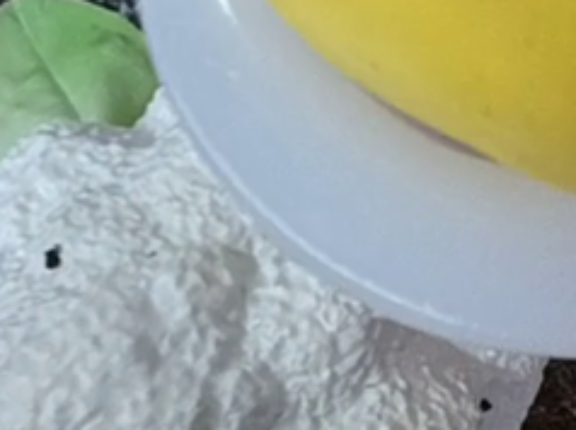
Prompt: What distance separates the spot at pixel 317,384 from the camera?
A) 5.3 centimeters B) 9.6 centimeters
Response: B

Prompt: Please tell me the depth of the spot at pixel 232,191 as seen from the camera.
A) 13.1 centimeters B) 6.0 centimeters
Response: B

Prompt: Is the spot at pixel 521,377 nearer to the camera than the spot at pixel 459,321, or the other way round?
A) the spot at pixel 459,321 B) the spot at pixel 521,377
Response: A

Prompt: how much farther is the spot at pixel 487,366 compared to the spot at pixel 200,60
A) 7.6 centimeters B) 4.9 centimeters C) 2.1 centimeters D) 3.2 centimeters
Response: B

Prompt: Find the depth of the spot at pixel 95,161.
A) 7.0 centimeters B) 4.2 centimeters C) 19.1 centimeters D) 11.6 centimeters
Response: D

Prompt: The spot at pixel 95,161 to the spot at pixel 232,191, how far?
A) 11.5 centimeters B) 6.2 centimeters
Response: B

